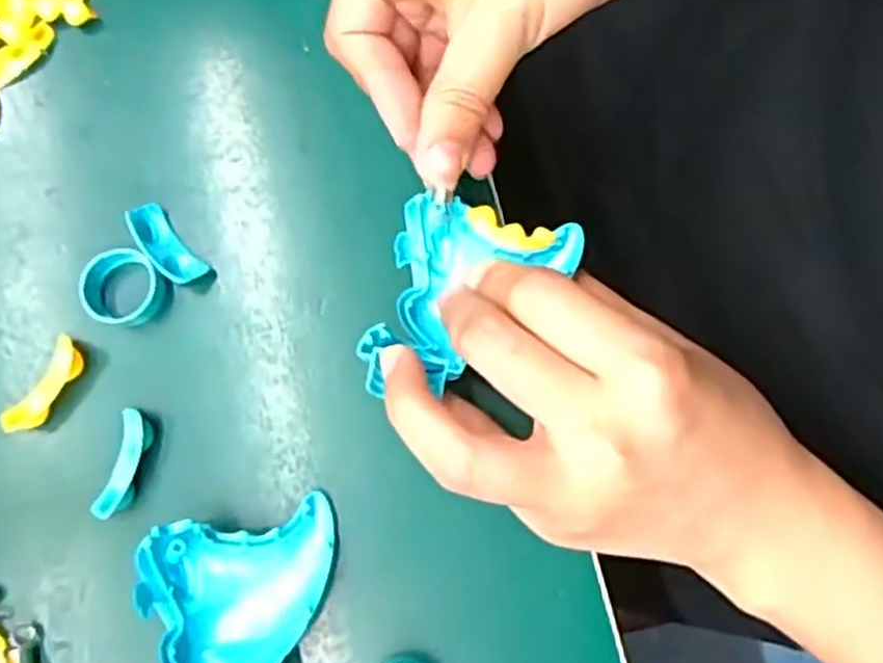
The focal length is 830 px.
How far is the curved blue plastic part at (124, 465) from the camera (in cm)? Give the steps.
Endpoints: (140, 409), (104, 520)
Actual size ≈ 3.8 cm
Apparent size = √((140 − 104)² + (520 − 409)²) = 117 px
Depth = focal length × actual size / apparent size = 830 × 3.8 / 117 = 27.0 cm
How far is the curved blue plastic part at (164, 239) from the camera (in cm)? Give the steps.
Endpoints: (133, 208), (196, 284)
Actual size ≈ 3.4 cm
Apparent size = √((196 − 133)² + (284 − 208)²) = 99 px
Depth = focal length × actual size / apparent size = 830 × 3.4 / 99 = 28.5 cm
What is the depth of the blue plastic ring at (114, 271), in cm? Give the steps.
Endpoints: (78, 287), (167, 287)
Actual size ≈ 3.0 cm
Apparent size = 167 − 78 = 89 px
Depth = focal length × actual size / apparent size = 830 × 3.0 / 89 = 28.0 cm
